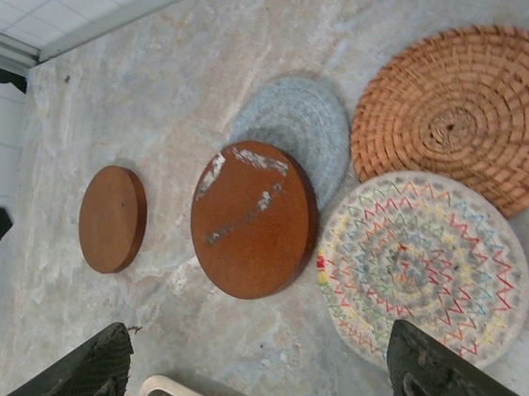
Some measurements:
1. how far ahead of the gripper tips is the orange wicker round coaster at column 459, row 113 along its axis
12.1 cm
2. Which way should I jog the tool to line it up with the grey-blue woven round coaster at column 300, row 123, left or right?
right
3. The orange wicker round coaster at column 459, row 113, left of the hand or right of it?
right
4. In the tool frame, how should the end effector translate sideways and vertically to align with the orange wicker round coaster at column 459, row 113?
right by 10.4 cm / up by 3.4 cm
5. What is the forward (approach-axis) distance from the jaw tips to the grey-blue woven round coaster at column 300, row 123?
17.6 cm
